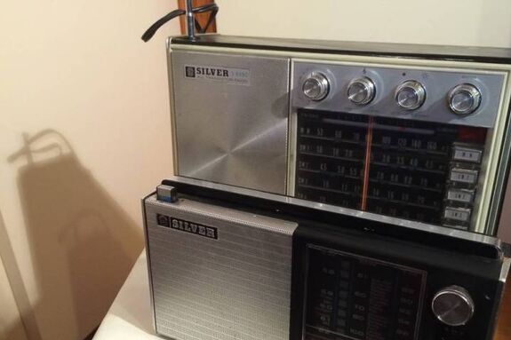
How far is the surface at (244,287) from where the picture was taken?
(A) 54.1 centimetres
(B) 11.7 centimetres
(C) 5.4 centimetres
(D) 25.1 centimetres
A
What distance is the radio tuning dial at pixel (452,305) from the camera at?
(A) 47.2 centimetres
(B) 101.1 centimetres
(C) 69.1 centimetres
(D) 148.0 centimetres
A
Distance, the brushed metal panel at pixel (223,283) to the vintage silver radio at pixel (354,122)?
(A) 12.0 centimetres
(B) 18.9 centimetres
(C) 29.7 centimetres
B
How far does the surface at (379,56) lie from the point of view of this shot?
(A) 41.6 centimetres
(B) 60.8 centimetres
(C) 28.4 centimetres
B
is the vintage silver radio at pixel (354,122) behind the surface at (158,201) depth-wise
(A) Yes
(B) No
A
Tell me the distance between the surface at (66,51) and the radio tuning dial at pixel (452,305).
(A) 213.3 centimetres
(B) 113.4 centimetres
(C) 60.3 centimetres
(D) 401.0 centimetres
C
Find the distance between the brushed metal panel at pixel (223,283) and the camera.
(A) 85.6 centimetres
(B) 35.3 centimetres
(C) 55.0 centimetres
C
